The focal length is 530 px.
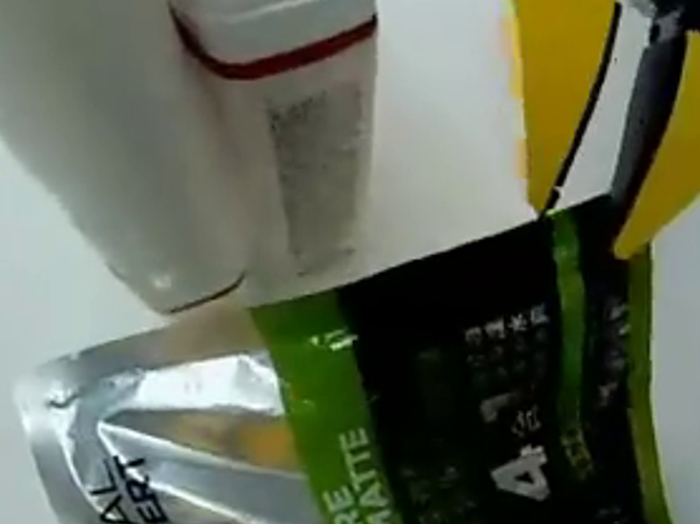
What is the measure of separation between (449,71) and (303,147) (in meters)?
0.112

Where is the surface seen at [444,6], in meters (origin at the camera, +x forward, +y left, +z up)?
(0.197, -0.044, 0.102)

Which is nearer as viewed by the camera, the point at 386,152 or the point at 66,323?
the point at 66,323

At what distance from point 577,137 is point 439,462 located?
0.245ft

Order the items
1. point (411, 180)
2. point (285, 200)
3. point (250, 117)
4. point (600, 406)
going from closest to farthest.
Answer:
point (250, 117) < point (285, 200) < point (600, 406) < point (411, 180)

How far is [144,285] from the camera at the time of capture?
9.6 cm

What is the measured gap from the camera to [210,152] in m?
0.078

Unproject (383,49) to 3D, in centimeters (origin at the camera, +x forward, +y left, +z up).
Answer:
(18.4, -1.6, 7.6)

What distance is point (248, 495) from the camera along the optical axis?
0.108 metres

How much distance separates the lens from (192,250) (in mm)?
89

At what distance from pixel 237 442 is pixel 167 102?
77 mm

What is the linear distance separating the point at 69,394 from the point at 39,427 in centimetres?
1.2

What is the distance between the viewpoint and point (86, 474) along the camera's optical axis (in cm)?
10.5

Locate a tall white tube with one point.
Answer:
(21,13)

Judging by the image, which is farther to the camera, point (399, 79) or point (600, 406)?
point (399, 79)

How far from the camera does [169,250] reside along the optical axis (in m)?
0.085

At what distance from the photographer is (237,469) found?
10.9 centimetres

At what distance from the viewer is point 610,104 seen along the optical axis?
180 millimetres
